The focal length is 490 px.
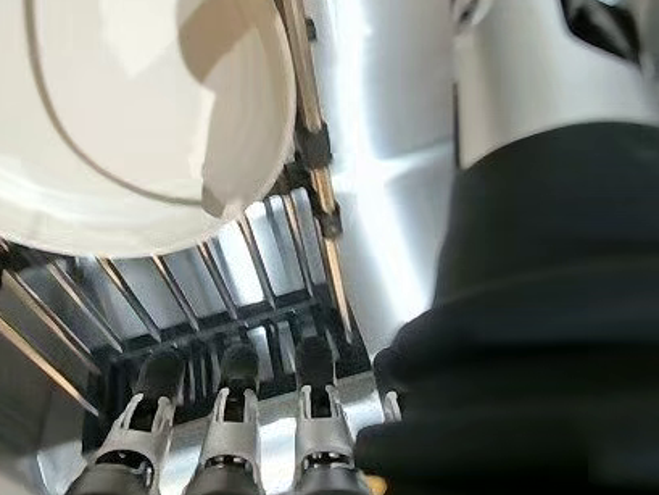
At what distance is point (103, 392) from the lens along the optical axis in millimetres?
318

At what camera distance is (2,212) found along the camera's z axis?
0.223 metres

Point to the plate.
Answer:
(39, 70)

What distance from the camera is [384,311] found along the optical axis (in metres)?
0.385

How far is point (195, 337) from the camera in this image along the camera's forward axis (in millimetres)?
342
